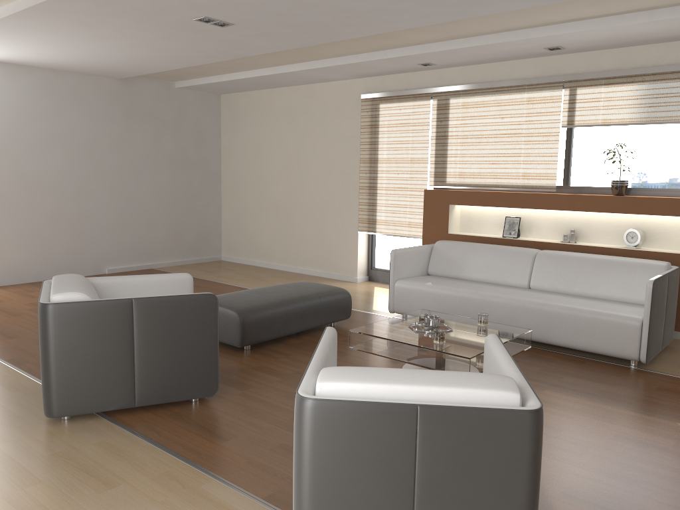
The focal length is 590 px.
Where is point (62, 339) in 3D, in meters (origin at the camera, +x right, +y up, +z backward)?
(-1.42, -0.43, -3.02)

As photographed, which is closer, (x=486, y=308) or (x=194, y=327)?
(x=194, y=327)

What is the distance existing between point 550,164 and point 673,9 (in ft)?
5.74

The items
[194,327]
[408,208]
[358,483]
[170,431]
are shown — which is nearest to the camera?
[358,483]

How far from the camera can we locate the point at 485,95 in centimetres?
610

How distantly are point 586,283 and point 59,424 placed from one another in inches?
159

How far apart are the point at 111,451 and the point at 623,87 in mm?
4990

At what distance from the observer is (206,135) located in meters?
8.72

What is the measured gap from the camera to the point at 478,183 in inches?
245

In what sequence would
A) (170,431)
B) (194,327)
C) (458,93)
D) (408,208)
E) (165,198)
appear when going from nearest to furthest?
(170,431)
(194,327)
(458,93)
(408,208)
(165,198)

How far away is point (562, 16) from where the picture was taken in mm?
4589

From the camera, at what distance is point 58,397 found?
3.05 meters

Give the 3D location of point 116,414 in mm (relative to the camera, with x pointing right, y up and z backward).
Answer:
(-1234, -878, -3253)

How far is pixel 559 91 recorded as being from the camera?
561 cm

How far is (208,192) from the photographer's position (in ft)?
29.1

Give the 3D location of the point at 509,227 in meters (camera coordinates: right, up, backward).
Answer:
(1.74, 0.28, -6.08)

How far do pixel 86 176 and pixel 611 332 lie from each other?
20.5 feet

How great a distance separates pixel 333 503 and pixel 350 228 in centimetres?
575

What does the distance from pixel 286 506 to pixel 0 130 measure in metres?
6.04

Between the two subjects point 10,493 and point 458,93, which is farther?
point 458,93

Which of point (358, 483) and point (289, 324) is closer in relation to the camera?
point (358, 483)

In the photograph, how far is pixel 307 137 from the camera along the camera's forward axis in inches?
306

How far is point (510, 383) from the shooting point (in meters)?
1.82
